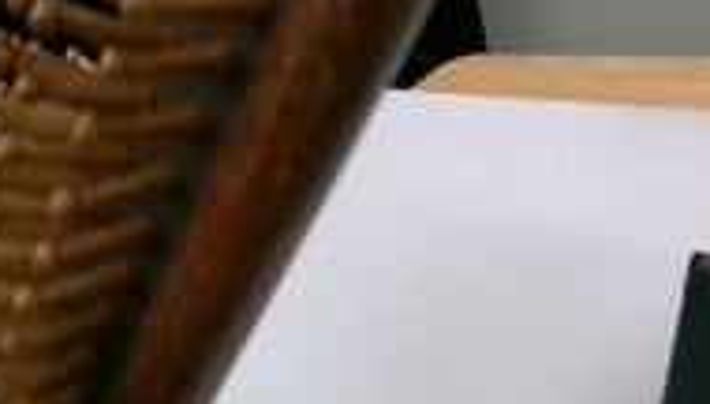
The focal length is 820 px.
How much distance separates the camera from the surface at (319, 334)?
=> The camera is 374 millimetres from the surface at (319, 334).
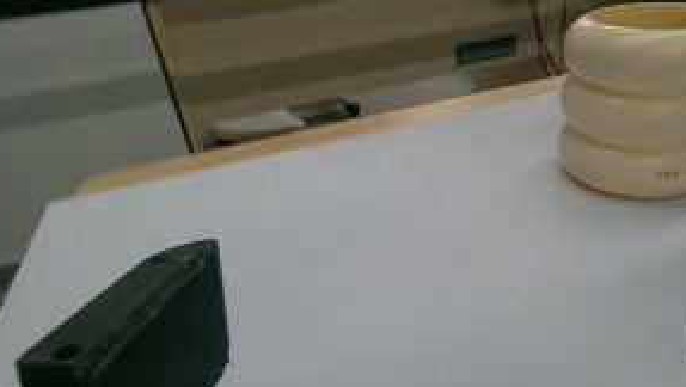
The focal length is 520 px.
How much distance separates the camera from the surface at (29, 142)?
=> The camera is 1336 millimetres from the surface at (29, 142).
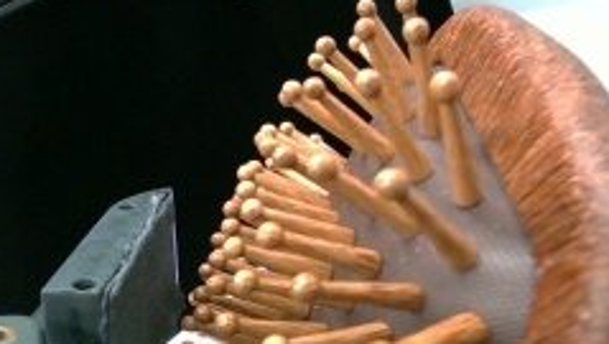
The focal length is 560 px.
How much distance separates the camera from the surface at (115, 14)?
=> The camera is 1248 millimetres from the surface at (115, 14).
